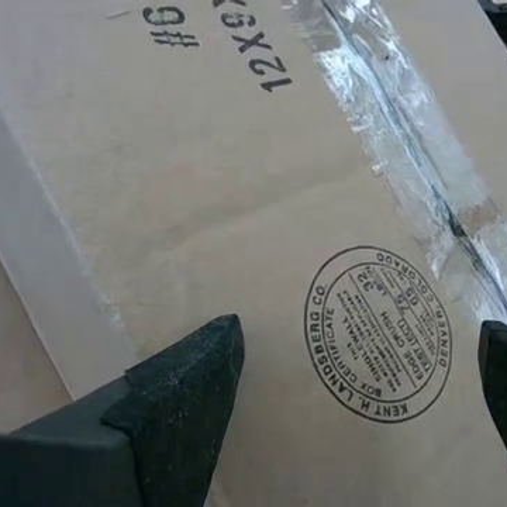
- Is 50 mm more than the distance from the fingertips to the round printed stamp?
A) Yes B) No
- A)
